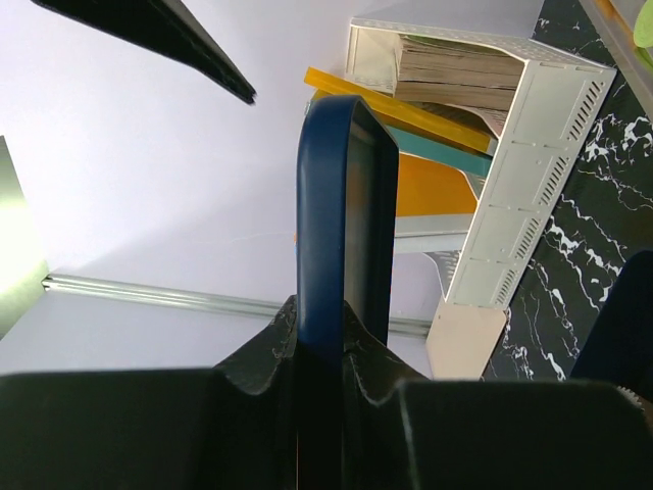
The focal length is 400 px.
### Compare point <100, 268> with point <389, 361>: which one is closer to the camera?
Point <389, 361>.

### Guess how far point <524, 314> is from the lens.
51.7 cm.

### Find the depth of point <623, 49>.
37.0 cm.

